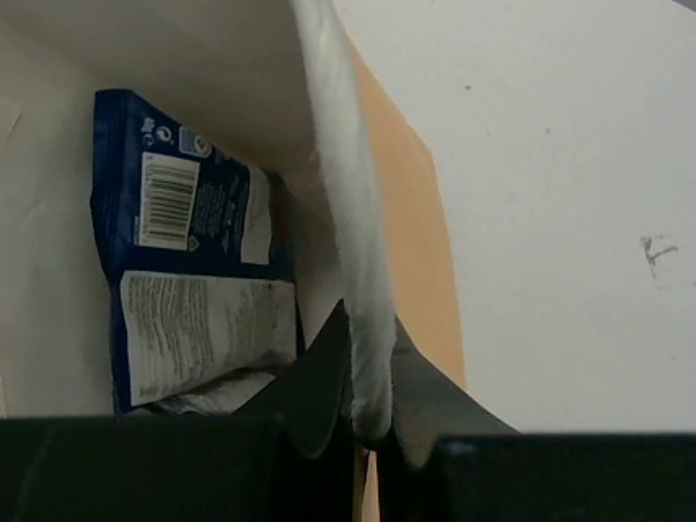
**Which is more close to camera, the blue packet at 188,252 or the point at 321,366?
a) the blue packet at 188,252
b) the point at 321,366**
b

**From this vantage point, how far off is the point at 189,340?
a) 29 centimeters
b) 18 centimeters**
a

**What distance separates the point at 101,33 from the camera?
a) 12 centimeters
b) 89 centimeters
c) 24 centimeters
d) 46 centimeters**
c

